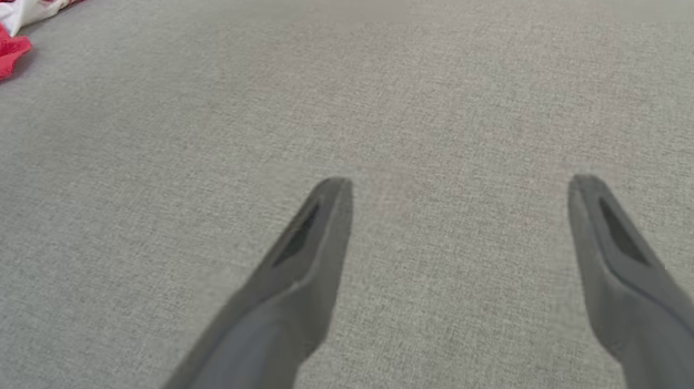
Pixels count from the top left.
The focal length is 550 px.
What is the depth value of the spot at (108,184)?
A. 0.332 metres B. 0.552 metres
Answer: A. 0.332 metres
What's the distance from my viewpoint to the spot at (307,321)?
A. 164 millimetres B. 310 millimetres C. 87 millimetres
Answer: C. 87 millimetres
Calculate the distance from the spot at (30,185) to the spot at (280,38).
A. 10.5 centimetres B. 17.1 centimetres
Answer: B. 17.1 centimetres
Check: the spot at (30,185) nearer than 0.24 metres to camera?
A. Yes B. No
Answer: B. No
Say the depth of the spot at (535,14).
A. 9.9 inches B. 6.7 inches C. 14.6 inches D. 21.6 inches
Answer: C. 14.6 inches
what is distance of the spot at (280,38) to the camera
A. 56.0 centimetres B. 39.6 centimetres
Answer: B. 39.6 centimetres
